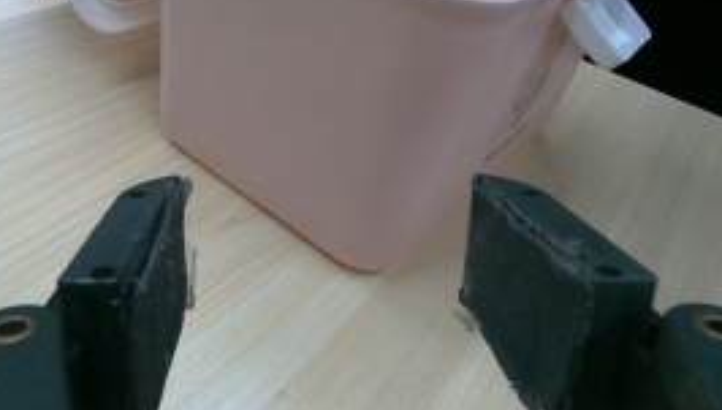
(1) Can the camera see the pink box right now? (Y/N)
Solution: Y
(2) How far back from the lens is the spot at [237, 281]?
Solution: 237mm
